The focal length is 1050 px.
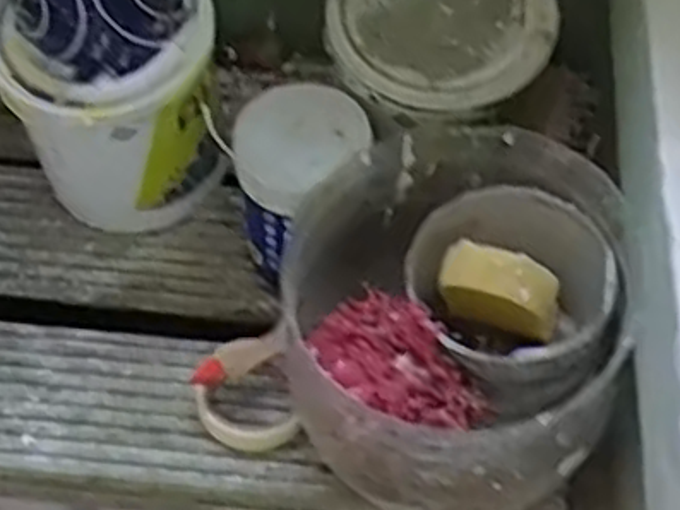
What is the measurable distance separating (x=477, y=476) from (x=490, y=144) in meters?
0.241

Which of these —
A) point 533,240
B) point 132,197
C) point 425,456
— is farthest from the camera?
point 132,197

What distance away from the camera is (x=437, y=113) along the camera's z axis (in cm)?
82.1

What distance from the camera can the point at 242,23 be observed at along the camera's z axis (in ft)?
3.381

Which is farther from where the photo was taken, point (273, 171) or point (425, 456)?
point (273, 171)

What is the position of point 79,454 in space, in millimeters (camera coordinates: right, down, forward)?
(-215, 165, 853)

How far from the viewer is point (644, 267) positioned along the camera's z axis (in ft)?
2.242

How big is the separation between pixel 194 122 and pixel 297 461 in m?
0.295

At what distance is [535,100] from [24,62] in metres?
0.469

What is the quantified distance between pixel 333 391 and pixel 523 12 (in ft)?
1.109

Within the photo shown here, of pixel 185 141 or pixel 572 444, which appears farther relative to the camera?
pixel 185 141

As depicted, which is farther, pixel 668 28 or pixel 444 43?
pixel 444 43

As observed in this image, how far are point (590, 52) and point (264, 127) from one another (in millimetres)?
373

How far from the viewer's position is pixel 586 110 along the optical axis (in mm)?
1038

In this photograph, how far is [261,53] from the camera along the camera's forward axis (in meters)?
1.049

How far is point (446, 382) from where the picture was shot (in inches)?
28.96

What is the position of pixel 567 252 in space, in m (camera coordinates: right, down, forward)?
(0.177, -0.002, 0.826)

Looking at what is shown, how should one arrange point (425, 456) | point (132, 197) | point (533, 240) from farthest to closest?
point (132, 197)
point (533, 240)
point (425, 456)

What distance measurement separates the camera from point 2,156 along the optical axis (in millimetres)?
1027

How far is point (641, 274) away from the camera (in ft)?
2.256

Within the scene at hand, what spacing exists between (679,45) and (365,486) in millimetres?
367

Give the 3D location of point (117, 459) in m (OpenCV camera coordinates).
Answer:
(-0.183, 0.168, 0.852)

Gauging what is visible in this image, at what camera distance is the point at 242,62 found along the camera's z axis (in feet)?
3.447
